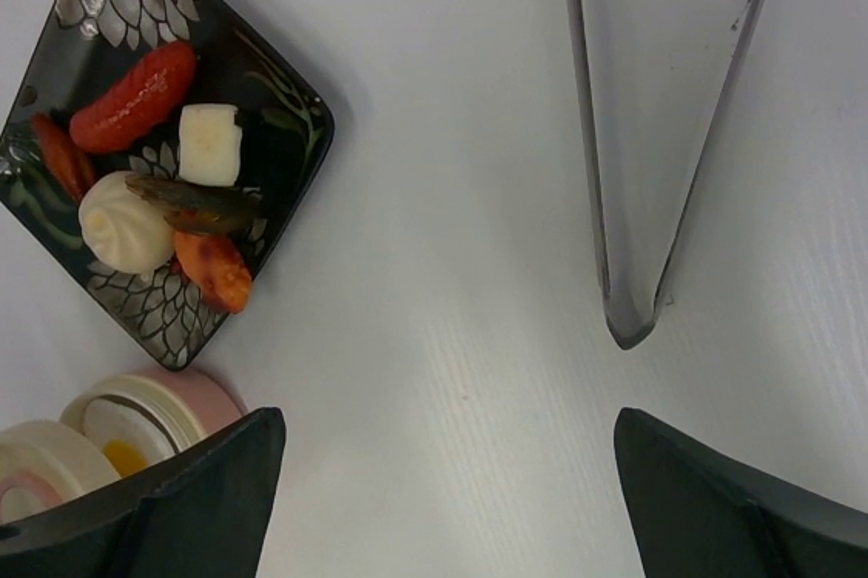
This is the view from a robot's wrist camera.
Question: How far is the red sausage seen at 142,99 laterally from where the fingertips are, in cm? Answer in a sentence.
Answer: I need to move sideways to line up with the red sausage seen at 142,99, and the move is 16.6 centimetres left.

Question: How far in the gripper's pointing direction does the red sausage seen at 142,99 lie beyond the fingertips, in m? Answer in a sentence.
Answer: Along the gripper's pointing direction, the red sausage seen at 142,99 lies ahead of the fingertips by 0.228 metres.

